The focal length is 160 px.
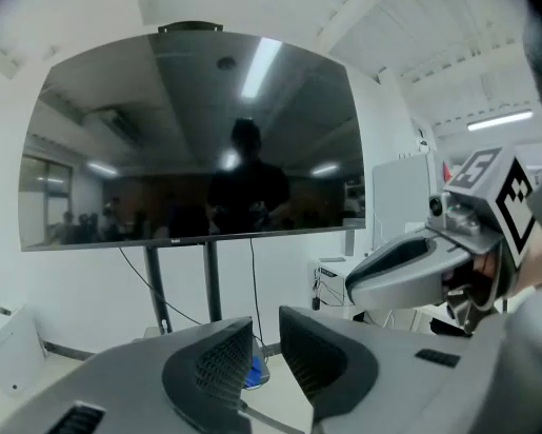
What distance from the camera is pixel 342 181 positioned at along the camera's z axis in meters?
0.52

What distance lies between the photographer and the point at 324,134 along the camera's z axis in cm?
49.9

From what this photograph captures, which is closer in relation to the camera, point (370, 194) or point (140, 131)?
point (140, 131)

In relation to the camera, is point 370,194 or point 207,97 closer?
point 207,97

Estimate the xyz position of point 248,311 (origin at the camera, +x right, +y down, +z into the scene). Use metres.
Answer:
(-0.144, 0.628, 0.938)

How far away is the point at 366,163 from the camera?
4.244 feet

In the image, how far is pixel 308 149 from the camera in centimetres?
47.9

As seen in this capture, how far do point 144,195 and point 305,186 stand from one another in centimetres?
44.4

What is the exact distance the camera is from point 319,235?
1115 mm

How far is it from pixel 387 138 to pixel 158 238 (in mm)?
2074

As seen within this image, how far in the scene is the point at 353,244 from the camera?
110.0 cm

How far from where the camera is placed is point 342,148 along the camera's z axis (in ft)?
1.72

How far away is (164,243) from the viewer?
0.35 metres

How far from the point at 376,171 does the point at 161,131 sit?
1572 millimetres

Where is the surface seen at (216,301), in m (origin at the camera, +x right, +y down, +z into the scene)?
(-0.195, 0.302, 0.498)

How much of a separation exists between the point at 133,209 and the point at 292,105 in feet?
1.79

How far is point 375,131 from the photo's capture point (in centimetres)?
135.3

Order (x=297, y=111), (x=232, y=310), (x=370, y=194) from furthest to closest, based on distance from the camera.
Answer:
(x=370, y=194)
(x=232, y=310)
(x=297, y=111)

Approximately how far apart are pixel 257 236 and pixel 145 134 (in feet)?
1.35

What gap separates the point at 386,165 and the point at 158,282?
172.0 cm

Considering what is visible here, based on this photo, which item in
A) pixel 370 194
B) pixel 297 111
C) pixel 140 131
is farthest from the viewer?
pixel 370 194

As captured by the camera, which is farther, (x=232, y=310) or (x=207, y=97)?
(x=232, y=310)

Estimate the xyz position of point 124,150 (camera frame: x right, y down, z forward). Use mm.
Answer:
(-376, -185, 307)
